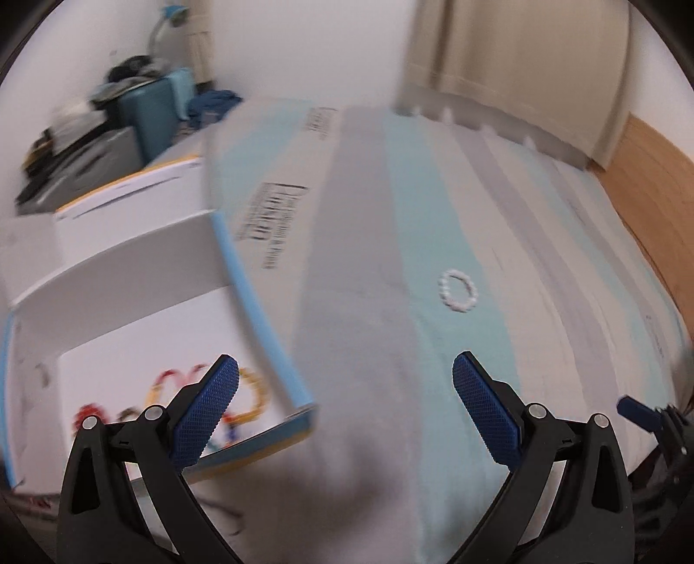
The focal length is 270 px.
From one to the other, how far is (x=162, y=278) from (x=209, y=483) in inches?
9.49

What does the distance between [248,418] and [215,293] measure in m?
0.175

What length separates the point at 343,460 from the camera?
22.3cm

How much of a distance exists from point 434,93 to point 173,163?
1079 millimetres

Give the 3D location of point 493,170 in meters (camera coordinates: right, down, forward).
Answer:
(0.511, -0.394, 0.754)

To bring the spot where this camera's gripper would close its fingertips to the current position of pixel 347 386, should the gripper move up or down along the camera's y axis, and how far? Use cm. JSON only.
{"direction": "down", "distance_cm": 7.5}

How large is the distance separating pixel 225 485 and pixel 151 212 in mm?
460

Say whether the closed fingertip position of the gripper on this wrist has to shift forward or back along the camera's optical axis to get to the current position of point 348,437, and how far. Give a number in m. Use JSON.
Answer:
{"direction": "forward", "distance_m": 0.108}

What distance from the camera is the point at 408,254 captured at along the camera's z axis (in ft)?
1.402

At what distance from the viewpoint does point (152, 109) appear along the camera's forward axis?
58.4 centimetres

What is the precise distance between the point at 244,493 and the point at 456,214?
61.0cm

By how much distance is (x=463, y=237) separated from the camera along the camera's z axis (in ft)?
1.574

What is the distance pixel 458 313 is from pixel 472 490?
9.42 inches

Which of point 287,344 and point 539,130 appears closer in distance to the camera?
point 287,344

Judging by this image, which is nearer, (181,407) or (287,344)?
(181,407)

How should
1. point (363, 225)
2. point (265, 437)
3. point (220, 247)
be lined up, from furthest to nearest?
point (363, 225), point (220, 247), point (265, 437)

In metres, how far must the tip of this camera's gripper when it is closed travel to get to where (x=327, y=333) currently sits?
0.187

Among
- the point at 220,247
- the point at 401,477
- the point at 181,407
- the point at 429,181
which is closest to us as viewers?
the point at 181,407

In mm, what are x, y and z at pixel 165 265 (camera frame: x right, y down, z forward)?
(-213, -23, 265)

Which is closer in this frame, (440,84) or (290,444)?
(290,444)

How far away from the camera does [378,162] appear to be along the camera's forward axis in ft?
2.192

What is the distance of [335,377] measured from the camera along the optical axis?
0.280 meters

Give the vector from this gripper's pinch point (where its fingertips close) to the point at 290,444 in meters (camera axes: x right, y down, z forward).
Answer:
(-0.052, 0.117, 0.088)

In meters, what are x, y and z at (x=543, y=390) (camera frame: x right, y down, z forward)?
(0.281, 0.149, 0.278)

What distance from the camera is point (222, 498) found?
0.178 meters

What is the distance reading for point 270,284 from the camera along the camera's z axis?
13.94 inches

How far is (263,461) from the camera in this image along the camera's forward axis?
21.2 cm
